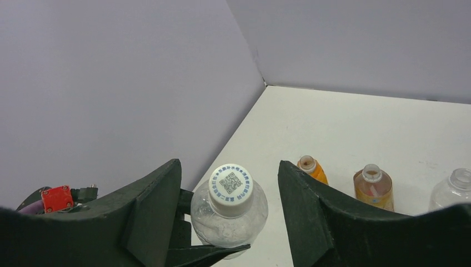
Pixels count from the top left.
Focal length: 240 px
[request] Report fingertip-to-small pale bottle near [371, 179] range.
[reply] About 37.6 cm
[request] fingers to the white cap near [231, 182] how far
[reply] About 1.7 cm
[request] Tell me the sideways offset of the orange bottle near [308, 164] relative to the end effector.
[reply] Right by 14.6 cm
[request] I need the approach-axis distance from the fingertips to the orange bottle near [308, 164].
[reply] About 16.7 cm
